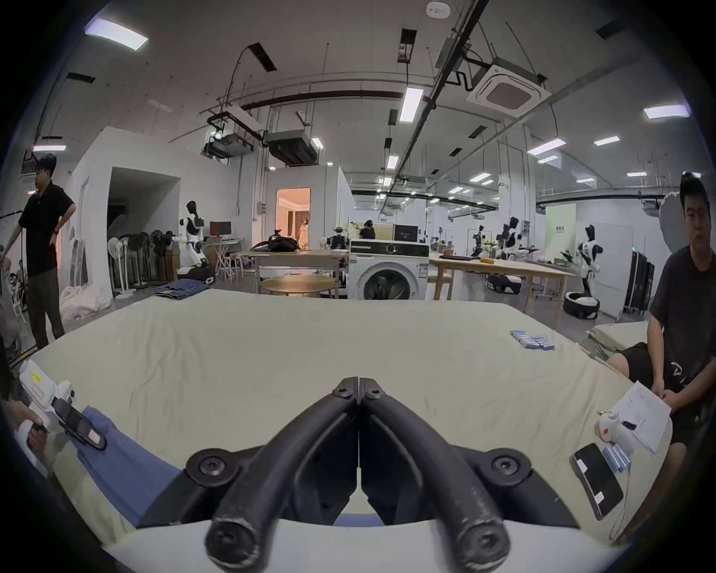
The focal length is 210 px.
Which one is less deep in the scene, the spot at 443,134 or the spot at 509,312?
Answer: It's the spot at 509,312.
Which one is less deep in the scene, the spot at 297,145 or the spot at 393,150?
Answer: It's the spot at 297,145.
Which one is less deep in the scene, the spot at 333,99 or the spot at 224,436?
Answer: It's the spot at 224,436.
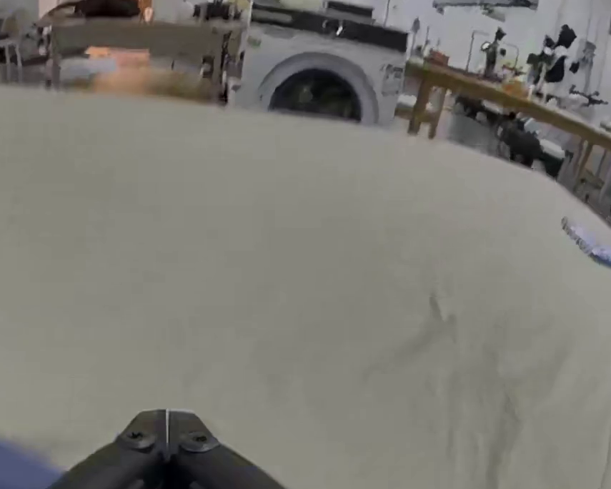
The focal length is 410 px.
Which one is less deep in the scene, the spot at 439,240 or the spot at 206,319?
Answer: It's the spot at 206,319.
Which one is less deep in the scene, the spot at 384,424 or the spot at 358,481?
Answer: It's the spot at 358,481.
Which one is less deep in the scene, the spot at 342,181 or the spot at 149,83?
Answer: It's the spot at 342,181.
